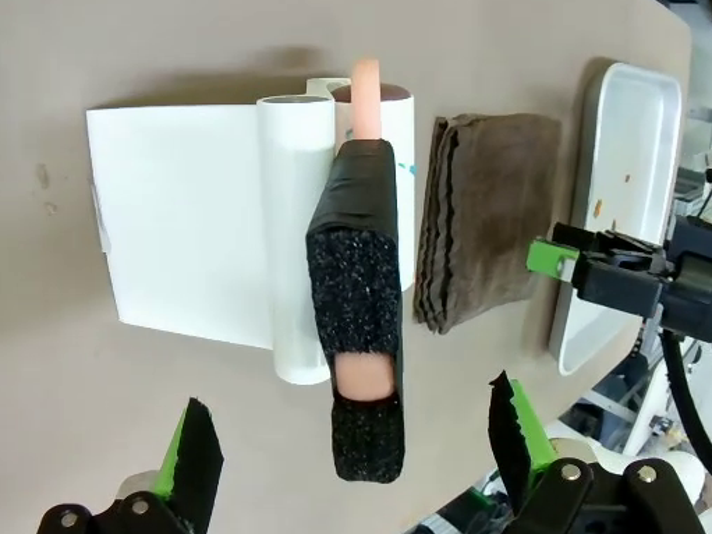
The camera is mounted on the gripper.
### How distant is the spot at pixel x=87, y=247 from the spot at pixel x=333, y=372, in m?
around 0.147 m

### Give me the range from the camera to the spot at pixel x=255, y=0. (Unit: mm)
around 220 mm

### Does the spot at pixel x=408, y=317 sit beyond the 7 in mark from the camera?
yes

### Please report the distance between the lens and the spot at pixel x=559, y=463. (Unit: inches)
around 3.8 in

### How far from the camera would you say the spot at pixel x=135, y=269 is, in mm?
around 212 mm

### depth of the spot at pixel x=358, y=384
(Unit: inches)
around 4.9 in

